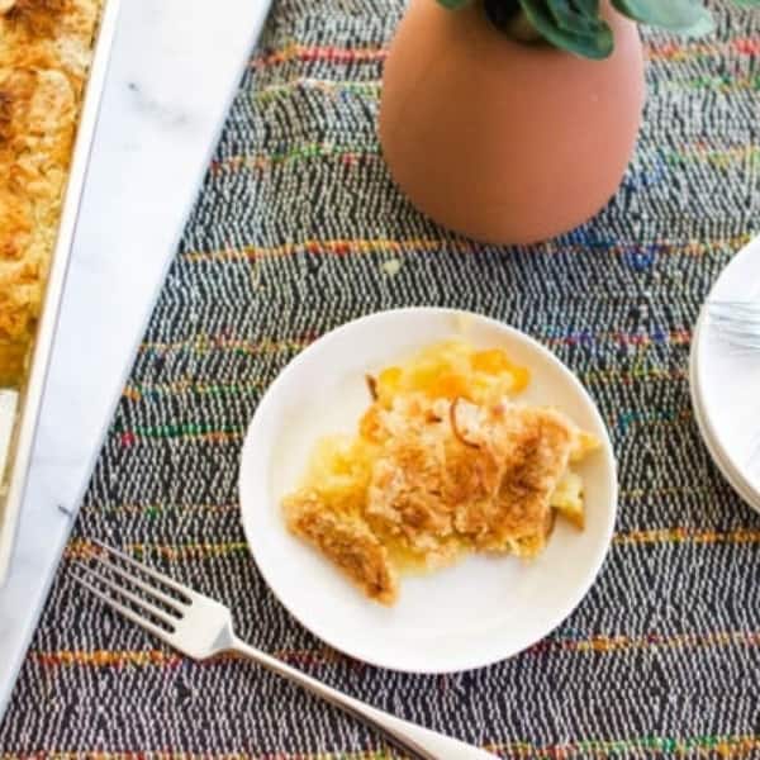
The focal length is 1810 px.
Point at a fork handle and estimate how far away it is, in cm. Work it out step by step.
Position in the image: (370, 715)
Endpoints: (231, 646), (494, 758)
Span in pixels = sqrt((494 - 231)**2 + (758 - 646)**2) = 286 px
Real span ~ 11.5 cm
Depth = focal length * real span / span in pixels = 1810 * 11.5 / 286 = 72.8 cm
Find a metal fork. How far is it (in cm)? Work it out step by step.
Position in the image: (218, 636)
Endpoints: (74, 564), (492, 758)
Span in pixels = sqrt((492 - 74)**2 + (758 - 564)**2) = 461 px
Real span ~ 19.0 cm
Depth = focal length * real span / span in pixels = 1810 * 19.0 / 461 = 74.6 cm
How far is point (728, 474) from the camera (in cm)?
76.9
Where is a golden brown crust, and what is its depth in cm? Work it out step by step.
Position in the image: (441, 471)
Endpoints: (291, 530), (568, 418)
Span in pixels = sqrt((568 - 291)**2 + (530 - 418)**2) = 299 px
Real span ~ 12.3 cm
Depth = focal length * real span / span in pixels = 1810 * 12.3 / 299 = 74.5 cm
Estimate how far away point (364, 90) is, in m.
0.861
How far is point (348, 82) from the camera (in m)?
0.862
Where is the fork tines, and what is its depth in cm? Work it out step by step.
Position in the image: (133, 589)
Endpoints: (75, 561), (181, 617)
Span in pixels = sqrt((181 - 75)**2 + (617 - 561)**2) = 120 px
Real span ~ 5.0 cm
Depth = focal length * real span / span in pixels = 1810 * 5.0 / 120 = 75.4 cm
